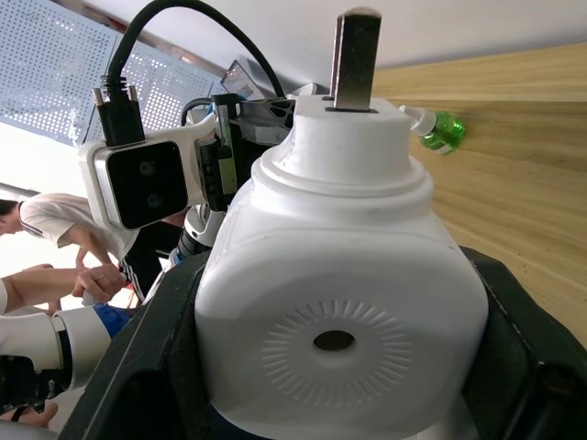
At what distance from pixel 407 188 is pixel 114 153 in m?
0.14

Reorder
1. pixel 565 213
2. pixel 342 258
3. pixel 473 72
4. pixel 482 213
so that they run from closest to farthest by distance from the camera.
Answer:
pixel 342 258, pixel 565 213, pixel 482 213, pixel 473 72

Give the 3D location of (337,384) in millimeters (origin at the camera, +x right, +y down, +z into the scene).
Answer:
(9, 34, 75)

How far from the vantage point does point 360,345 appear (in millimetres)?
70

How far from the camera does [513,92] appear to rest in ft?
1.16

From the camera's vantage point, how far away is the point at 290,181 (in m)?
0.07

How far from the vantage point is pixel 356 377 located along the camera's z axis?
0.243ft

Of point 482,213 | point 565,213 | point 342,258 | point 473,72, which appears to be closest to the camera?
point 342,258

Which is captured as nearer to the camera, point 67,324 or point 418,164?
point 418,164

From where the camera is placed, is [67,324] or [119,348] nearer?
[119,348]

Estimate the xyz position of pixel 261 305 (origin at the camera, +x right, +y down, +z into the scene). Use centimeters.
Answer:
(-0.6, 1.5, 6.4)

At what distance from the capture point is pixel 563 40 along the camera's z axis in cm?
32.6

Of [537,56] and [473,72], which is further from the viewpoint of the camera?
[473,72]

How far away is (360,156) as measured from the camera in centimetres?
6.2

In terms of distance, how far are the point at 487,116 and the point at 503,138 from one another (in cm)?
4.1

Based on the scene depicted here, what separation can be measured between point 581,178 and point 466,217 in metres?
0.10

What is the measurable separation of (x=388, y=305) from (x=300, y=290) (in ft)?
0.05

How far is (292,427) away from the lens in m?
0.08

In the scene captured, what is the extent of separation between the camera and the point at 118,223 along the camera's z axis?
0.561 feet

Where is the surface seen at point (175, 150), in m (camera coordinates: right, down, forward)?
(-0.062, -0.037, 0.184)

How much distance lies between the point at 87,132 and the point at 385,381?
1479 millimetres

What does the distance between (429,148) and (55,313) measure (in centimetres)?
42.4

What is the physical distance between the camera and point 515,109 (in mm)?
345
